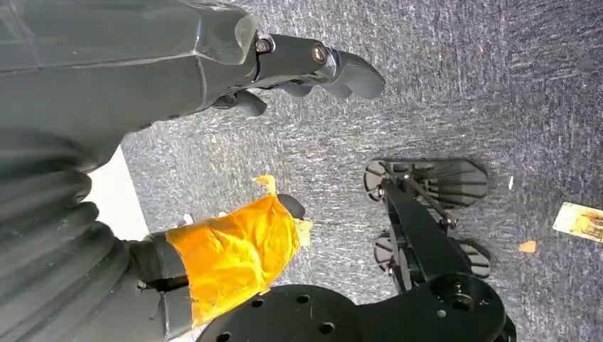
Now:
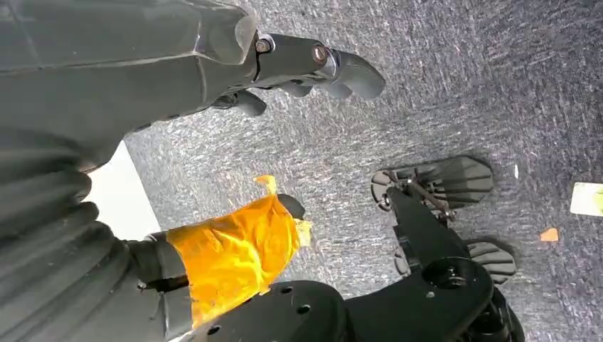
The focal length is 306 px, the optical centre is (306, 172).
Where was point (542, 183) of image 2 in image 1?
[532, 197]
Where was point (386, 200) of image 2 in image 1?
[379, 191]
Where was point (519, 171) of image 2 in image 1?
[513, 182]
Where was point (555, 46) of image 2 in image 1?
[580, 65]
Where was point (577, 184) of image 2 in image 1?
[565, 204]
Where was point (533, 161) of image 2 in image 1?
[529, 175]
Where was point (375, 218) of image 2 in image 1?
[361, 205]
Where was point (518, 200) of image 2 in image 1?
[505, 210]
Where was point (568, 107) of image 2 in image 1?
[576, 129]
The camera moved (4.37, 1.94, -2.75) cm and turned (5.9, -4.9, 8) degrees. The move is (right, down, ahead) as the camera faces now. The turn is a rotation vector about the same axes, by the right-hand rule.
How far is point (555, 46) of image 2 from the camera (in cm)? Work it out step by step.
Match in image 1: (580, 65)
Lens distortion: small
Without the rotation = (580, 65) rotated by (-5.9, 4.9, -8) degrees = (602, 52)
Shift in x = 602 - 555 = 47 px
Pixels from centre = 602 - 306 = 296 px
Depth = (focal length · move right - pixels from centre · move ahead) / shift = (306 · 4.37 - 296 · (-2.75)) / 47 = (1337.22 - (-814)) / 47 = 2151.22 / 47 = 45.8 cm
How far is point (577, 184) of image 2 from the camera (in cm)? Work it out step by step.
Match in image 1: (565, 204)
Lens distortion: small
Without the rotation = (565, 204) rotated by (-5.9, 4.9, -8) degrees = (621, 198)
Shift in x = 621 - 577 = 44 px
Pixels from centre = 621 - 306 = 315 px
Depth = (focal length · move right - pixels from centre · move ahead) / shift = (306 · 4.37 - 315 · (-2.75)) / 44 = (1337.22 - (-866.25)) / 44 = 2203.47 / 44 = 50.1 cm
